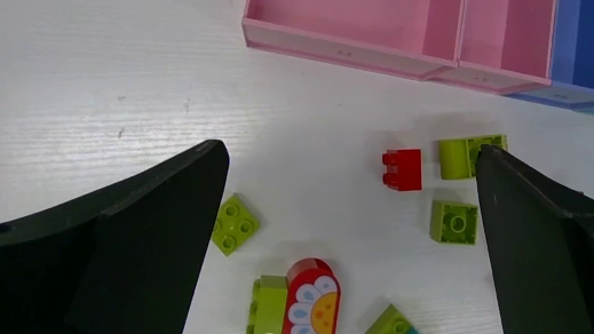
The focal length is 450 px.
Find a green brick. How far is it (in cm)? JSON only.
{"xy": [453, 221], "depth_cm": 36.5}
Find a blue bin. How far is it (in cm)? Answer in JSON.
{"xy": [591, 74], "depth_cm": 39.6}
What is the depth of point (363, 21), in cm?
37.8
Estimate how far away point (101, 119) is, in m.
0.328
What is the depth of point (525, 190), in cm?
10.1
